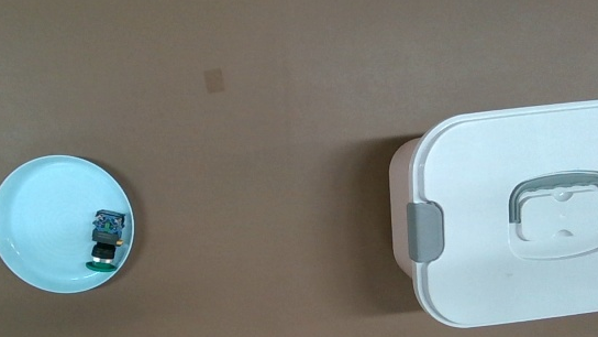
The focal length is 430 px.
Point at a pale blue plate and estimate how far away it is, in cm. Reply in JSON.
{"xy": [43, 225], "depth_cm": 57.4}
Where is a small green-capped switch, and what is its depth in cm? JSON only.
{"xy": [107, 240], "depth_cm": 55.6}
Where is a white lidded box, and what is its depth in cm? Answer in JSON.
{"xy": [515, 229], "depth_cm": 46.6}
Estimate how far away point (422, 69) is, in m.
0.583
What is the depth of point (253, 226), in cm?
59.8
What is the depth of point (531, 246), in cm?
46.9
